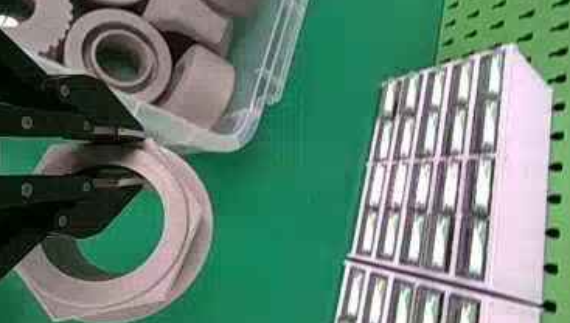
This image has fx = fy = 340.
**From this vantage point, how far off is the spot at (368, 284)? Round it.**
51 cm

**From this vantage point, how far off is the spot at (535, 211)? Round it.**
47 cm

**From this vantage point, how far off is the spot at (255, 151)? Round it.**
48 cm

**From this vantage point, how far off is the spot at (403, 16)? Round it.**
70 cm

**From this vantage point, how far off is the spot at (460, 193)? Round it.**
45 cm

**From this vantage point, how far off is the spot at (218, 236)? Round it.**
44 cm

